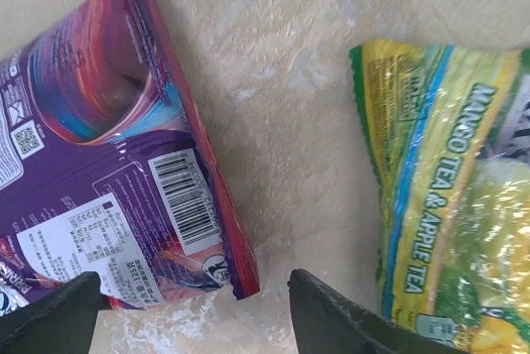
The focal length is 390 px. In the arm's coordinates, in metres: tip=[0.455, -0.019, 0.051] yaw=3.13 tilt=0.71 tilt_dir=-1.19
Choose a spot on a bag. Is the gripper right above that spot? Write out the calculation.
Bag: at (65, 163)
Where the gripper would land: (194, 278)
Offset right in the image ≈ -0.050 m
Offset up in the image ≈ 0.042 m
Image right, in the arm's axes = (cos(yaw), sin(yaw)) = (cos(3.13), sin(3.13)) = (-1.000, 0.012)
Image up, in the arm's axes = (-sin(yaw), cos(yaw)) = (-0.012, -1.000)
Move = offset right * image right + offset up * image up = -0.050 * (-1.000, 0.012) + 0.042 * (-0.012, -1.000) = (0.049, -0.043) m
Goal = tip + move = (0.455, -0.019) + (0.049, -0.043) = (0.504, -0.062) m
Length of the move = sqrt(0.049^2 + (-0.043)^2) = 0.065 m
Lined up (within 0.02 m)? 0.065 >= 0.02, so no
